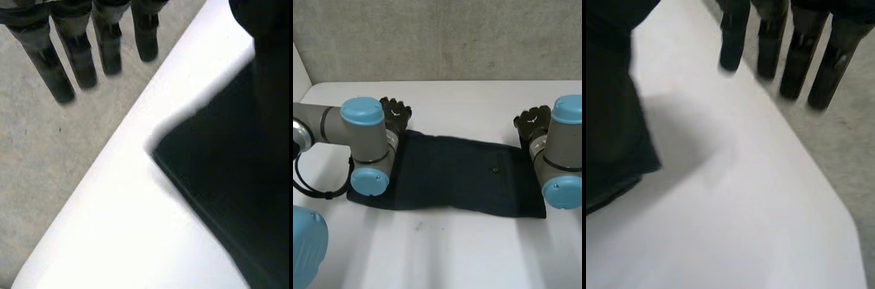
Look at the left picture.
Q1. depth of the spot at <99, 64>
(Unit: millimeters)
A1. ~508 millimeters

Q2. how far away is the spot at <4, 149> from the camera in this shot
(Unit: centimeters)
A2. ~47.9 centimeters

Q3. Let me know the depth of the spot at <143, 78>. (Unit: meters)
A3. ~0.544 meters

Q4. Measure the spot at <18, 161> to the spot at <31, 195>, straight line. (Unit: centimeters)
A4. ~8.1 centimeters

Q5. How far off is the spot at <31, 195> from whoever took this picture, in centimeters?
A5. ~51.1 centimeters

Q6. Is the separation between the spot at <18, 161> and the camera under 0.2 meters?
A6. no

